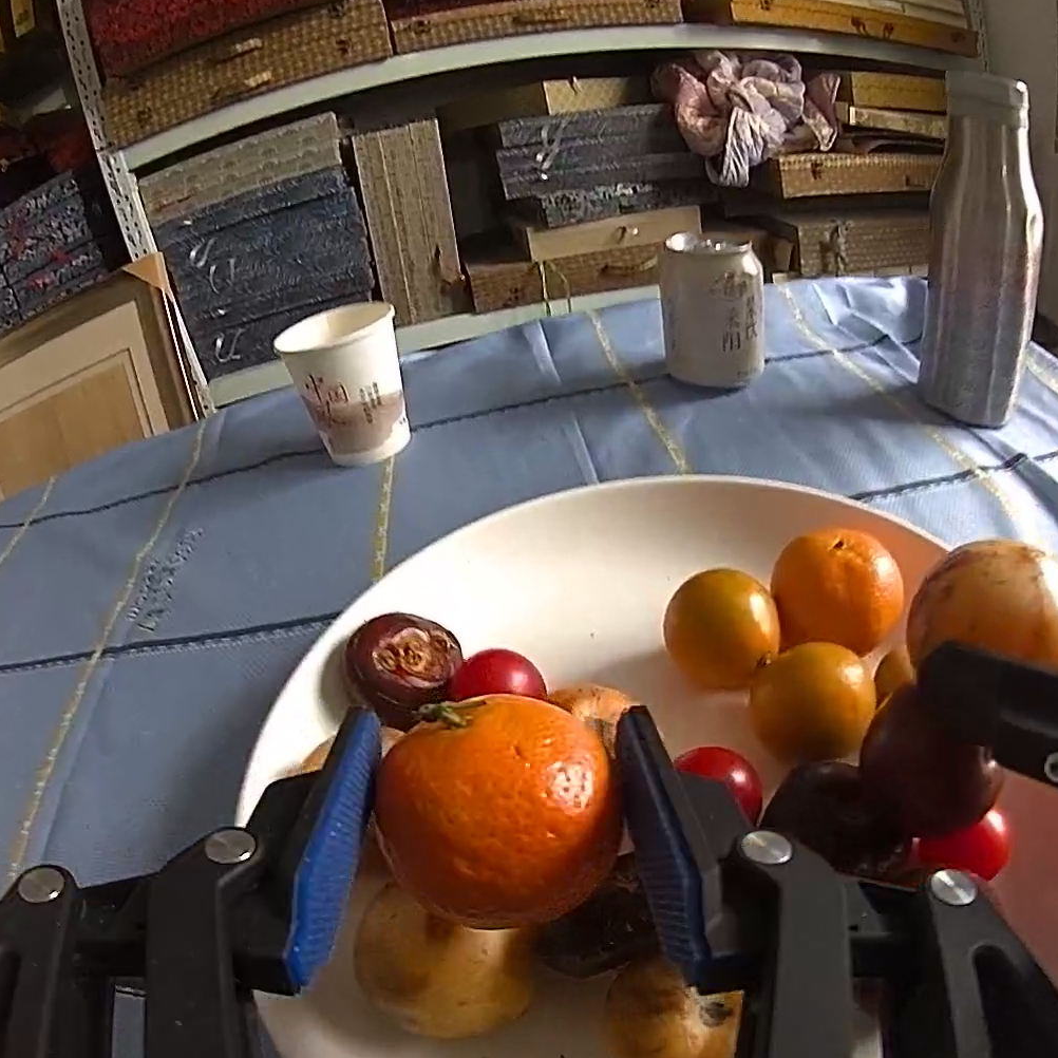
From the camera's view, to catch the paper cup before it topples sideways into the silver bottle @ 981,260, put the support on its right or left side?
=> right
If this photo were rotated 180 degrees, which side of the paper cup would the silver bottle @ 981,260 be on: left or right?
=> left
